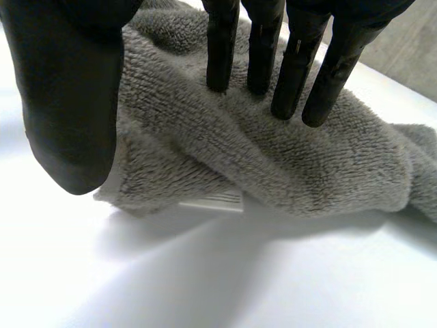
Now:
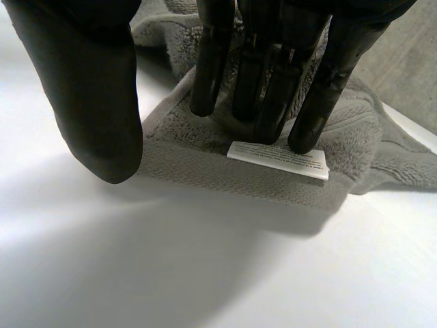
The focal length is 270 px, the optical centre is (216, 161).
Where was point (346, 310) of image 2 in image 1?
[344, 286]
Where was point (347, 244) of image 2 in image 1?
[347, 238]
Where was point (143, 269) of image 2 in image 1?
[207, 268]
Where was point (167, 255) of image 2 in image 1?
[221, 258]
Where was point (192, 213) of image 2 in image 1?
[232, 226]
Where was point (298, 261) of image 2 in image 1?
[309, 254]
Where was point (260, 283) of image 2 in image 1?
[283, 272]
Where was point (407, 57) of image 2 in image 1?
[421, 34]
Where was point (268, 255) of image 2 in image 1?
[287, 252]
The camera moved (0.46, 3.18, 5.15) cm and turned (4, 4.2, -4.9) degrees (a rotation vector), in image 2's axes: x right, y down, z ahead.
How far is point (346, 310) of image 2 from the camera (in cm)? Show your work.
Same point in image 1: (344, 286)
Lens distortion: small
Corrected for the turn = (344, 286) rotated by (-4, -4.2, 4.9) degrees = (313, 315)
Parallax in x = 313 - 346 = -33 px
Pixels from centre = 313 - 216 = 97 px
Depth = (focal length * move right - pixels from centre * move ahead) / parallax = (270 * 0.46 - 97 * 5.15) / (-33) = (124.2 - 499.55) / (-33) = -375.35 / (-33) = 11.4 cm
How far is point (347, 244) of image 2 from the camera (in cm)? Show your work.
Same point in image 1: (347, 238)
Lens distortion: small
Corrected for the turn = (347, 238) rotated by (-4, -4.2, 4.9) degrees = (318, 266)
Parallax in x = 318 - 347 = -29 px
Pixels from centre = 318 - 216 = 102 px
Depth = (focal length * move right - pixels from centre * move ahead) / parallax = (270 * 0.46 - 102 * 5.15) / (-29) = (124.2 - 525.3) / (-29) = -401.1 / (-29) = 13.8 cm
